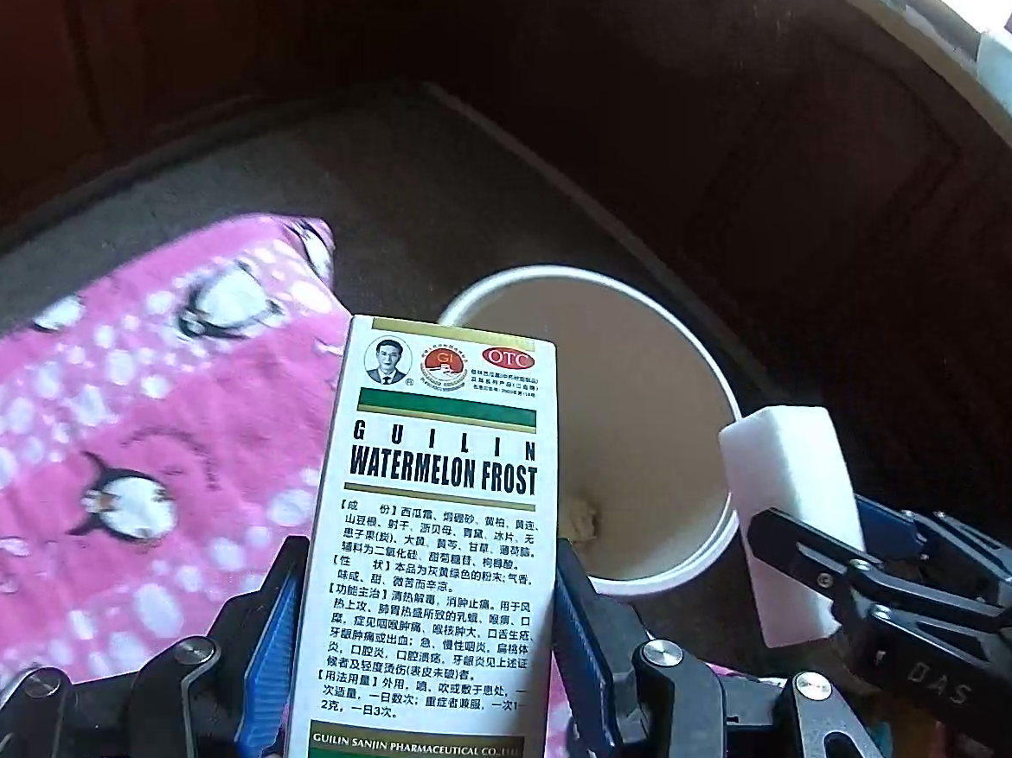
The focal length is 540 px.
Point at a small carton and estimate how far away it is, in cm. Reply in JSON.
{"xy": [422, 658], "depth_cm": 9.2}
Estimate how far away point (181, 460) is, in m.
0.223
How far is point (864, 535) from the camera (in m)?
0.166
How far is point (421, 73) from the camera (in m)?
1.278
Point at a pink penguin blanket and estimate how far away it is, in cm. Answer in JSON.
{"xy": [67, 506], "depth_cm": 20.5}
